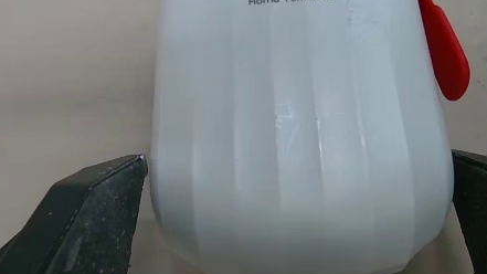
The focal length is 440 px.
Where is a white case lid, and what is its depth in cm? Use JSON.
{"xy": [296, 128], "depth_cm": 8.0}
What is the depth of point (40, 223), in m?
0.07
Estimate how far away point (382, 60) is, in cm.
8.7
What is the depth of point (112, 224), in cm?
8.1
